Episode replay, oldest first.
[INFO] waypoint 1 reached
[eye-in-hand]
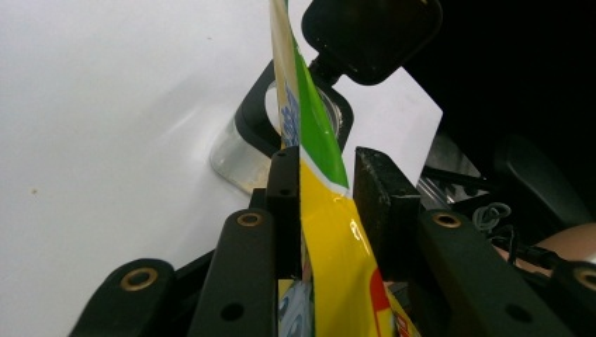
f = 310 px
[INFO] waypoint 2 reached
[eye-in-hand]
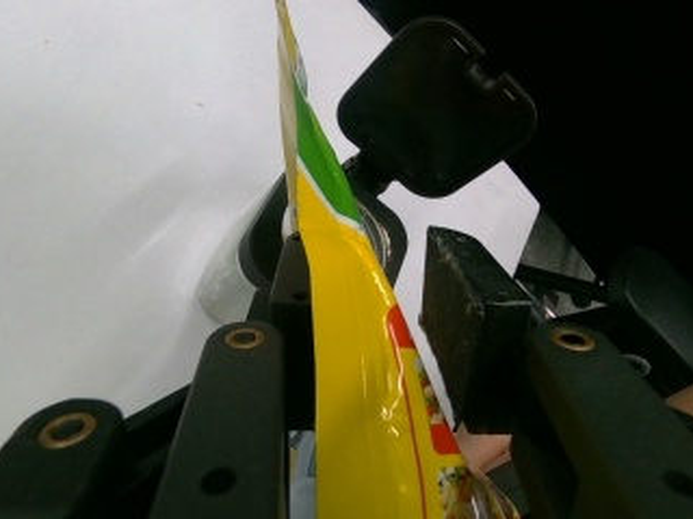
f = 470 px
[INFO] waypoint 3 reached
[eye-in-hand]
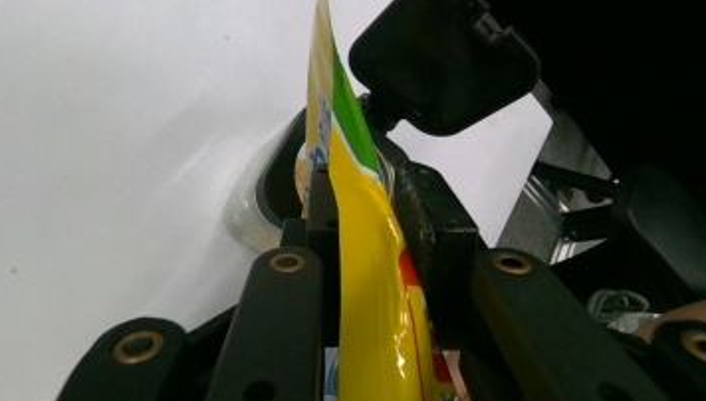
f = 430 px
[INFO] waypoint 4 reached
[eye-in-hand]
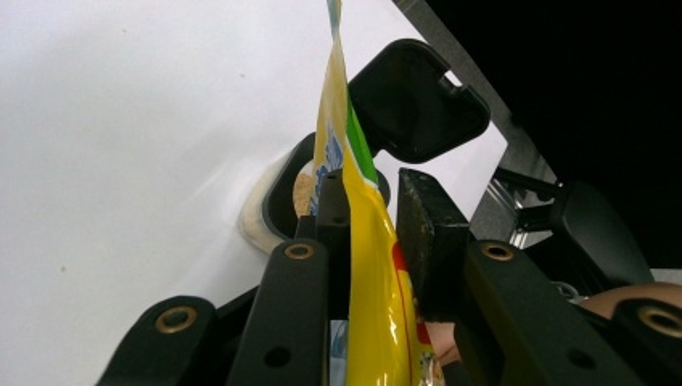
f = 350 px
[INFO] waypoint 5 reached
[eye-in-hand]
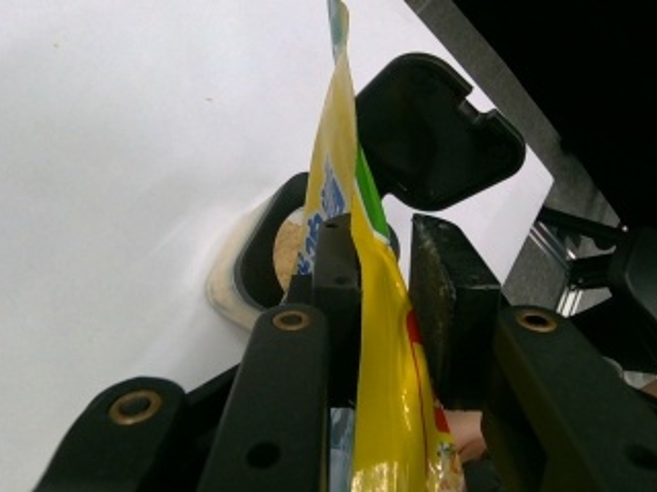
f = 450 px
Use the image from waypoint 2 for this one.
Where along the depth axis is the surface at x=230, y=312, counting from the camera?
247 millimeters.
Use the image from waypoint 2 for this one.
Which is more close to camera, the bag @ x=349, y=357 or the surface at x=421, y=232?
The bag @ x=349, y=357, it seems.
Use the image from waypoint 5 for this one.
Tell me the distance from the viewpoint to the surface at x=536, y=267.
The surface at x=536, y=267 sits about 1427 millimeters away.
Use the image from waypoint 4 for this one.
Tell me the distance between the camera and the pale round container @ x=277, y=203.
Maybe 206 millimeters.
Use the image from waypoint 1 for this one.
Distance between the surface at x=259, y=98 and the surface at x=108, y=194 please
My estimate is 120 millimeters.
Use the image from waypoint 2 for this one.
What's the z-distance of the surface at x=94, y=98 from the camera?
Roughly 260 millimeters from the viewpoint.
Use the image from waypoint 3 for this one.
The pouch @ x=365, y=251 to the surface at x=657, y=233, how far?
Best guess: 385 millimeters.
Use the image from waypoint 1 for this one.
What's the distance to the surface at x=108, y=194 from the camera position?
The depth is 203 millimeters.
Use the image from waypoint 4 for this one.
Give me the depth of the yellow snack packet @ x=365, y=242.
That's 85 millimeters.
